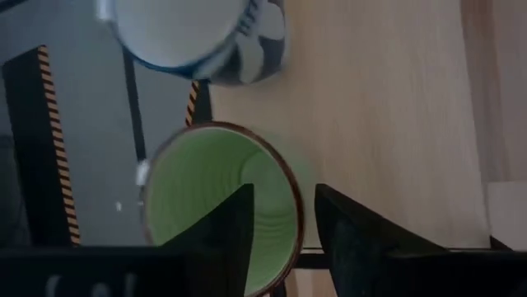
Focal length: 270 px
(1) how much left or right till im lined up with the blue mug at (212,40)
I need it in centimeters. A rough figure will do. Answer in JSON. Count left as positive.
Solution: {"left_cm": 3}
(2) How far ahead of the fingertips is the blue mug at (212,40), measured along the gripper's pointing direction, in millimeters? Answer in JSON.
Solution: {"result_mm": 32}
